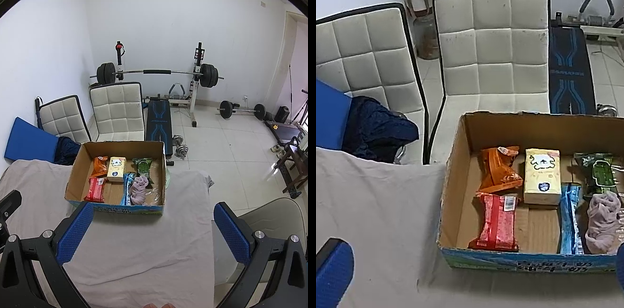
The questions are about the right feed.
The distance from the camera to the yellow tissue pack at column 541, row 176 is 0.555 m.
From one end to the other, the yellow tissue pack at column 541, row 176 is roughly 0.104 m.
Between the green packet at column 598, row 170 and the pale purple cloth at column 604, row 222, the one lying at greater depth is the green packet.
From the viewpoint of this photo, the orange packet at column 499, row 170 is 0.566 m away.
The z-distance from the camera to the blue packet at column 568, row 218 is 0.514 m.
